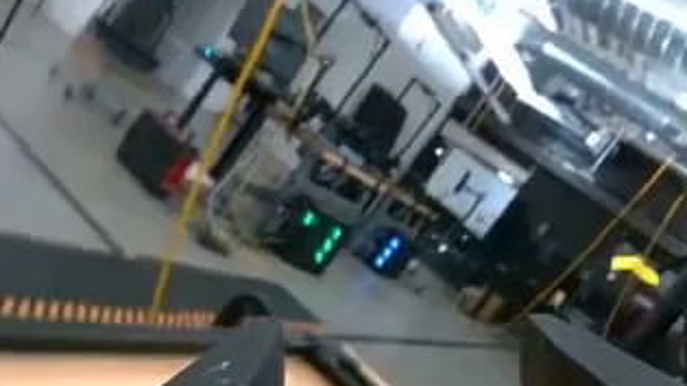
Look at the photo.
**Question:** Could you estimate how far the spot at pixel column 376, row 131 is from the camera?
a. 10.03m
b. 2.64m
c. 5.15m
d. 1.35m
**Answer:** c. 5.15m

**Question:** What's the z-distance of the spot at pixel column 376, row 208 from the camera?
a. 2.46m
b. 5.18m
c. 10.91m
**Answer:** b. 5.18m

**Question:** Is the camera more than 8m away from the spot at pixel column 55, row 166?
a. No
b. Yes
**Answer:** a. No

